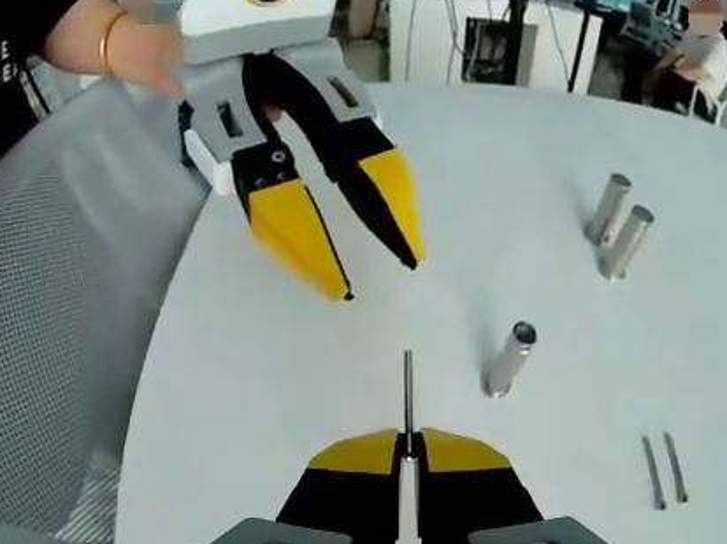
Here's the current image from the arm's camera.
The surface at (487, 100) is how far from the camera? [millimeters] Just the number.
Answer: 468
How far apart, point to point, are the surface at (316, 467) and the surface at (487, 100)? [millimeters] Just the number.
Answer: 516
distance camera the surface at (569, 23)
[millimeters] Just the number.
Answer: 1412
